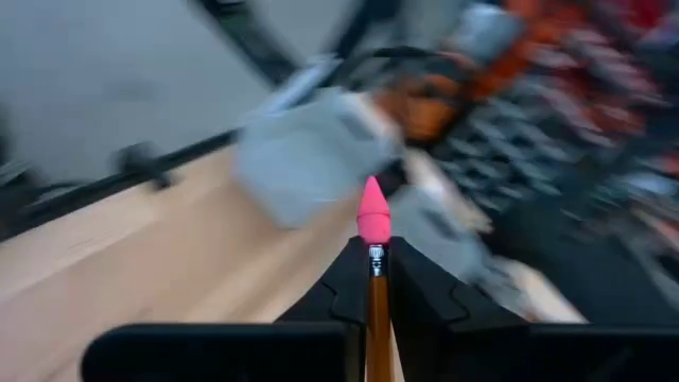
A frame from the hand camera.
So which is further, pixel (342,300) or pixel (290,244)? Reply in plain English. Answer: Probably pixel (290,244).
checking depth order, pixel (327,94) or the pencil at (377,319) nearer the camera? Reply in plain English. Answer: The pencil at (377,319), by the look of it.
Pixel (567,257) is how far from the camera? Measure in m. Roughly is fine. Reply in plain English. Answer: It's roughly 1.85 metres from the lens.
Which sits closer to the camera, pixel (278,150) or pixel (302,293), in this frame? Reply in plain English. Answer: Pretty sure it's pixel (302,293).
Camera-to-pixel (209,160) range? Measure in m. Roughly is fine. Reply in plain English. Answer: I'd say 0.42 metres.
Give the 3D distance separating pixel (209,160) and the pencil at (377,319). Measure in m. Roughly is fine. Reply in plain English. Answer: Somewhere around 0.38 metres.
